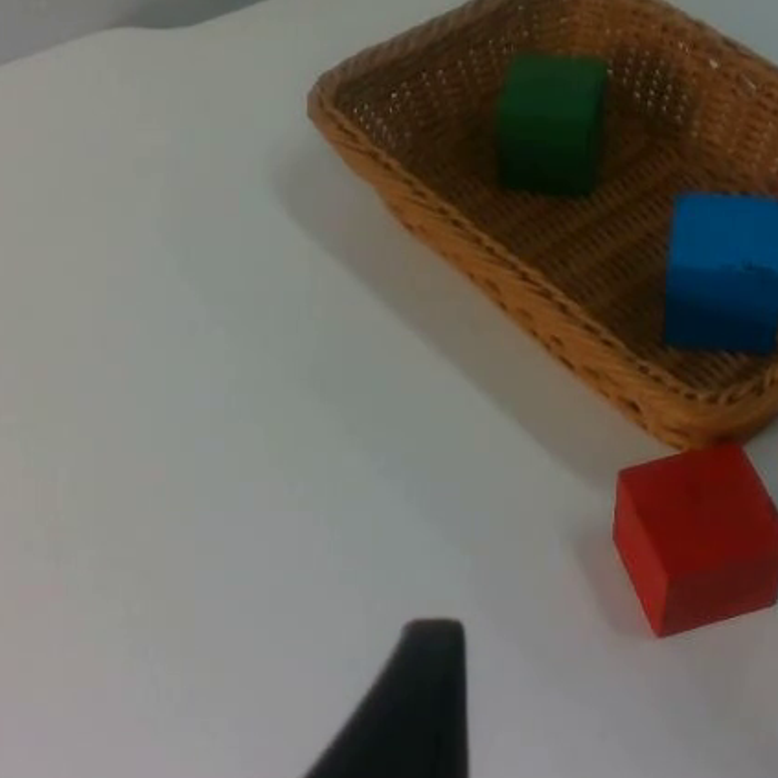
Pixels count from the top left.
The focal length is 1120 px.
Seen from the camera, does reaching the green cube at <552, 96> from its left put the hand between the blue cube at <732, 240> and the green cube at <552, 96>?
No
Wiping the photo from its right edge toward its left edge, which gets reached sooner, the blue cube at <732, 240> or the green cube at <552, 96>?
The blue cube
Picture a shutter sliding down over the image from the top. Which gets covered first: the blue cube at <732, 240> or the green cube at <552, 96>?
The green cube
